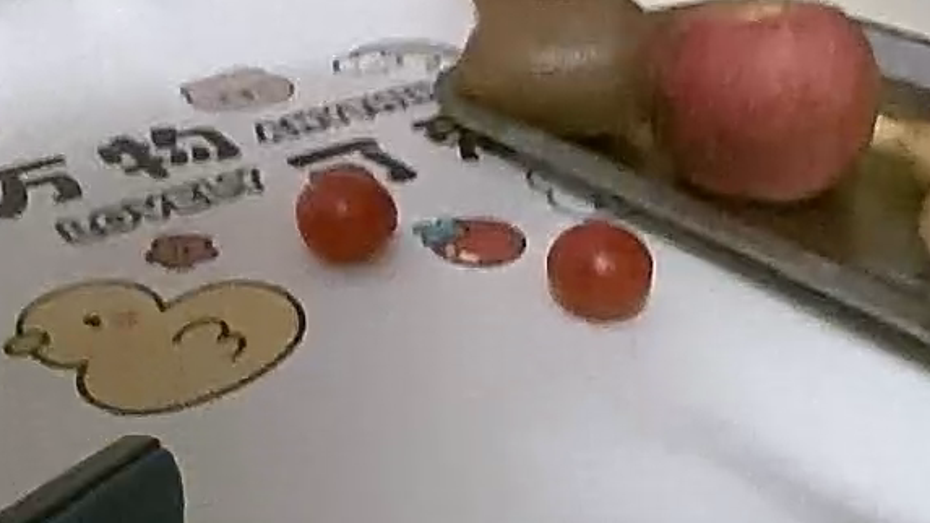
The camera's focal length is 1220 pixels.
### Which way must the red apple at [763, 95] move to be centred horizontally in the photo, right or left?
left

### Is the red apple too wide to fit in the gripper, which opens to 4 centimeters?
yes

